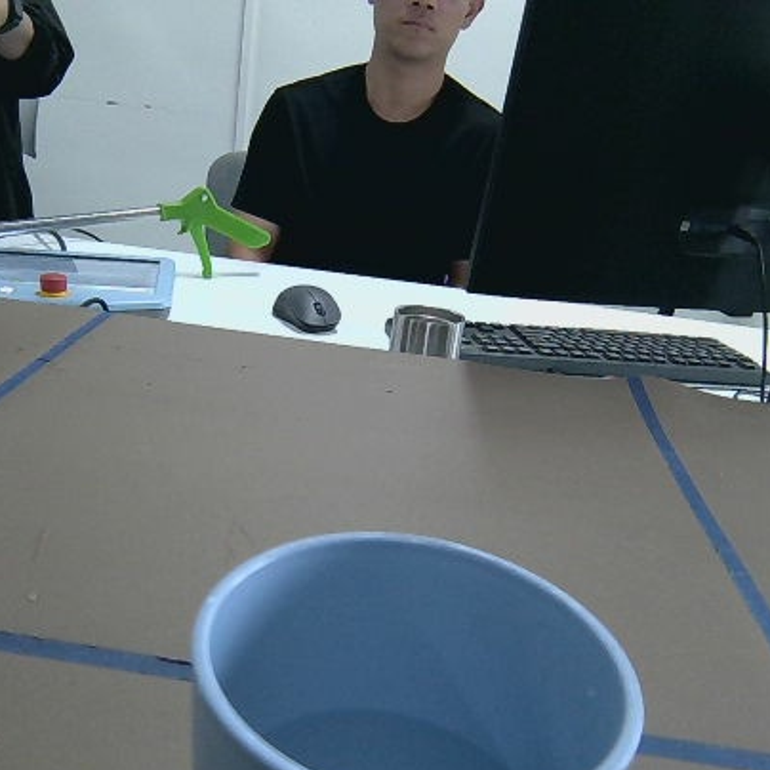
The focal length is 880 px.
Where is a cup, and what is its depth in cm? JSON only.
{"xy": [420, 715], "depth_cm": 20.2}
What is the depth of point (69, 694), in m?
0.288
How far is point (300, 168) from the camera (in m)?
1.478
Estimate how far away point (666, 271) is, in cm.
74.7
